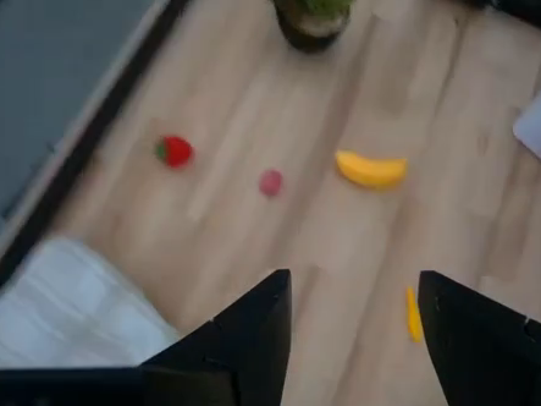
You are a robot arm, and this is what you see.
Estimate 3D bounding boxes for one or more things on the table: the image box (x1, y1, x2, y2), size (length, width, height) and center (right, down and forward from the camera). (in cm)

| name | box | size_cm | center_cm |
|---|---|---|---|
| red strawberry | [155, 136, 193, 168] | [3.6, 3.2, 3.5] | [-11.5, -6.0, 51.0] |
| green plant pot | [275, 6, 349, 54] | [9.6, 3.4, 5.1] | [5.5, -23.0, 55.9] |

